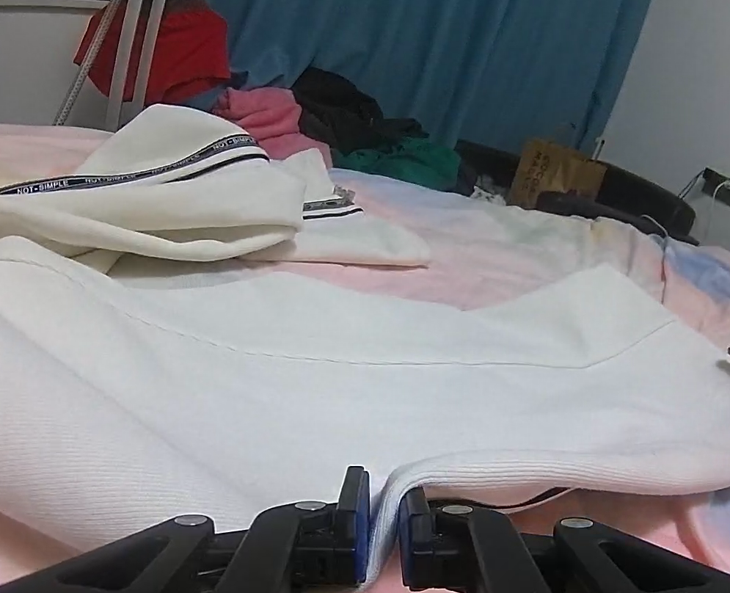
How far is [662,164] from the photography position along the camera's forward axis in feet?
5.874

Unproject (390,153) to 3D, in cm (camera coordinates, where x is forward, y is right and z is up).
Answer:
(146.8, 6.8, 39.3)

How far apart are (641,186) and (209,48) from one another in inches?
57.32

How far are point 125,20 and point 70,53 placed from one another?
0.608 m

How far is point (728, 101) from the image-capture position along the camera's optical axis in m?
1.523

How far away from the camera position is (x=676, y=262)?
88.4cm

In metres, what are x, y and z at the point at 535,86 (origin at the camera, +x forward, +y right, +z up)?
(1.918, 0.639, 0.814)

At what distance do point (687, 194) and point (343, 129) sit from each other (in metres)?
1.213

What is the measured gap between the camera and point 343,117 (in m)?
1.506

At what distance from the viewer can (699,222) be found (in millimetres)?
1635

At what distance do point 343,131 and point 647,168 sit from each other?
1.181m

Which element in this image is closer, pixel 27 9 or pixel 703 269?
pixel 703 269

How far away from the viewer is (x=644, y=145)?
186.4cm

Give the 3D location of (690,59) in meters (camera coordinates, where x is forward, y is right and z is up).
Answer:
(1.653, 1.191, 0.920)

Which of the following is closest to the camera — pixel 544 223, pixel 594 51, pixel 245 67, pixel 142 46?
pixel 544 223

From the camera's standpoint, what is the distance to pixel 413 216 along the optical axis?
26.20 inches

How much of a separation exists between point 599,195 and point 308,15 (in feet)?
3.819

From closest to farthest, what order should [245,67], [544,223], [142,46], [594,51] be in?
[544,223] → [142,46] → [245,67] → [594,51]

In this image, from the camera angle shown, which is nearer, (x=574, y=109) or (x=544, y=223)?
(x=544, y=223)

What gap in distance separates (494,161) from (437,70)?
394mm

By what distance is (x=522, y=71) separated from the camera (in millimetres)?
1874

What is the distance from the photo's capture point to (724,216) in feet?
5.065

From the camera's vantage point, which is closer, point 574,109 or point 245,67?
point 245,67
